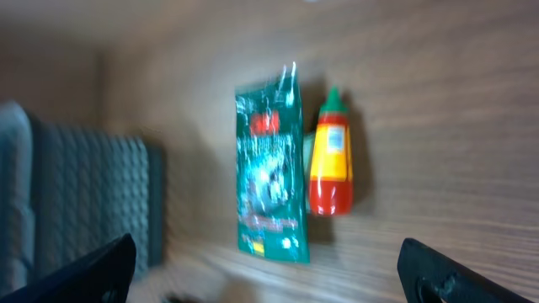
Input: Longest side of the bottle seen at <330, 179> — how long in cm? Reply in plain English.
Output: I'd put the bottle seen at <330, 179> at 18.0 centimetres.
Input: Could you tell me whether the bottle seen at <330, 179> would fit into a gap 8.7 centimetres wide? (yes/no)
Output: Yes
